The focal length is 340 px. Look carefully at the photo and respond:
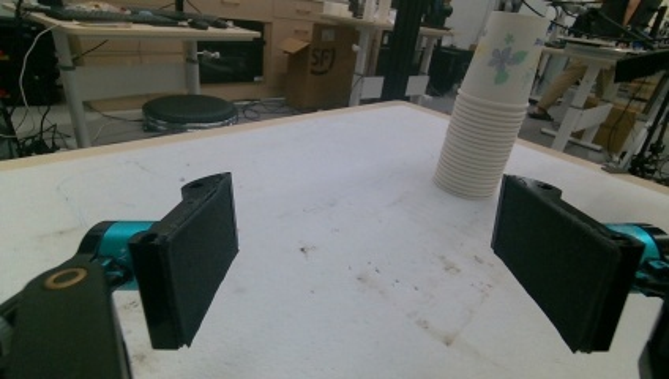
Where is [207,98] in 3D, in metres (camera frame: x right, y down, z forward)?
(-0.487, -0.347, 1.307)

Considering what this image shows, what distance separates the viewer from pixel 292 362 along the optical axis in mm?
184

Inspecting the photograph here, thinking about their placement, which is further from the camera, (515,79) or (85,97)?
(85,97)

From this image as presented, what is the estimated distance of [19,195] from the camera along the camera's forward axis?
0.932ft

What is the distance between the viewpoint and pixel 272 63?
9.405ft

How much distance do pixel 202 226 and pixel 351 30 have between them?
9.258ft

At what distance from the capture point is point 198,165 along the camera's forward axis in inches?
14.67

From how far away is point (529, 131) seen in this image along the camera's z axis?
119.08 inches

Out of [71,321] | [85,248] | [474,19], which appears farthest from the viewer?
[474,19]

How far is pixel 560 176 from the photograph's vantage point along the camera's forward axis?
0.500m

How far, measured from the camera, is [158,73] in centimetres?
181.0

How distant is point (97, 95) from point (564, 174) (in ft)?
6.284

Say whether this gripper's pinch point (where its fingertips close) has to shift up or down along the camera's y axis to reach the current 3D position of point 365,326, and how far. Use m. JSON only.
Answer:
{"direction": "down", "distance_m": 0.077}

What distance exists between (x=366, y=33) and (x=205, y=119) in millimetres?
1581

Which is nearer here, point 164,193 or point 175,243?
point 175,243

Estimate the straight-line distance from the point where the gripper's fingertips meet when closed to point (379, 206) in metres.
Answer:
0.235

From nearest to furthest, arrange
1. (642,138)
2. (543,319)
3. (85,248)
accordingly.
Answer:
(85,248), (543,319), (642,138)

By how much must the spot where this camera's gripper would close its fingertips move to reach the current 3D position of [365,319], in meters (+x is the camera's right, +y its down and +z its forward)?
(0.010, 0.075, 0.103)

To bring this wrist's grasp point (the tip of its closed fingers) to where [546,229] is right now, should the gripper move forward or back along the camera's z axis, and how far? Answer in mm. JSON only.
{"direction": "back", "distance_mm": 30}

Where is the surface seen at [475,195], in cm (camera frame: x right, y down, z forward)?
(15.6, 0.6, 38.0)

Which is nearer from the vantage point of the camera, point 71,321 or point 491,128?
point 71,321

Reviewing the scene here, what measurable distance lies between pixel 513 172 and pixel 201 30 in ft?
4.664

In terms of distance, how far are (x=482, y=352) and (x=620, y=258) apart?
0.552 ft

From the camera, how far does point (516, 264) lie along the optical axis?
9.6 centimetres

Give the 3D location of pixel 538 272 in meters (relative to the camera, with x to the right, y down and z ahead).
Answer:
(0.052, 0.021, 0.086)

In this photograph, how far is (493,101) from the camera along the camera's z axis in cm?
33.7

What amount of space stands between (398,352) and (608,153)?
10.487 ft
